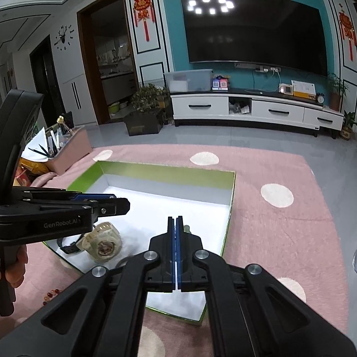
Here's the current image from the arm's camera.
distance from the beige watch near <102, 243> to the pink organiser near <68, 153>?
0.409 m
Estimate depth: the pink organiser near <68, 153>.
0.473 m
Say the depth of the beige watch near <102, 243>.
0.210 m
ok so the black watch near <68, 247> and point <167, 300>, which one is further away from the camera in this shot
The black watch near <68, 247>
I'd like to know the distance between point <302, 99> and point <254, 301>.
1.990 m
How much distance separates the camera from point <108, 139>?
1.902 m
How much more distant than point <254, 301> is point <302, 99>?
1.237 m
